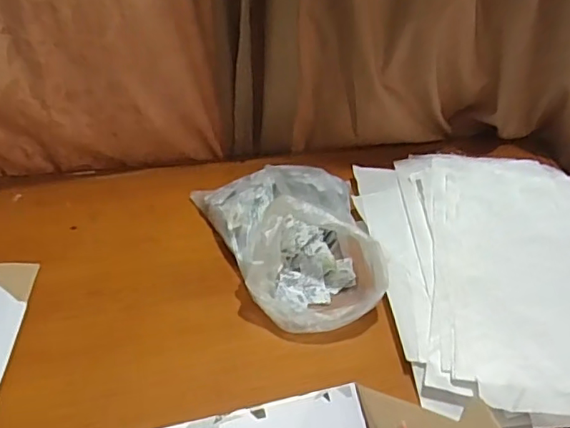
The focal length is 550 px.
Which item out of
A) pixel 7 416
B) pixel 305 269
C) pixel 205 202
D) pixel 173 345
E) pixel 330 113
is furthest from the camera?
pixel 330 113

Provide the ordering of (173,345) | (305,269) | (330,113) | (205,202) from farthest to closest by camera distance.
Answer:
(330,113), (205,202), (305,269), (173,345)

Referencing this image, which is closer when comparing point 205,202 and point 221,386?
point 221,386

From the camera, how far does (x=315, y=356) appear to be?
0.62m

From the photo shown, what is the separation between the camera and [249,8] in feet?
2.24

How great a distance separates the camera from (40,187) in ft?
2.60

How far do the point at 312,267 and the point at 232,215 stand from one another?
0.407 feet

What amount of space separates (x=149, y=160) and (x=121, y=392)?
0.37m

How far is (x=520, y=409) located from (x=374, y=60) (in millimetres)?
469

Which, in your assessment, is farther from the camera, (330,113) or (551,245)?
(330,113)

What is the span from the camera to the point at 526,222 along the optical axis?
739 mm

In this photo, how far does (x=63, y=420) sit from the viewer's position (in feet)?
1.78

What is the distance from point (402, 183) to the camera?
802 mm

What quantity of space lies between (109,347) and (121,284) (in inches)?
3.42

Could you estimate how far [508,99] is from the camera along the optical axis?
83.4 centimetres

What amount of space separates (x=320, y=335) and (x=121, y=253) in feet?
0.89

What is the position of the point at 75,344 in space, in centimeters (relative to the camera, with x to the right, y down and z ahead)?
(-22.5, 14.0, 60.1)

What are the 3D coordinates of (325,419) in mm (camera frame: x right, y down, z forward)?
(34, 171, 459)

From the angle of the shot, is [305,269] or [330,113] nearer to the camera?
[305,269]

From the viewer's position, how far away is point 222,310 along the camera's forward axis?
651 millimetres

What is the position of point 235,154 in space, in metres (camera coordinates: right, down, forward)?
(-0.077, -0.092, 0.867)

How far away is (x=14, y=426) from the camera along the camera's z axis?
0.53m

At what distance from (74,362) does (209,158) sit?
0.38m
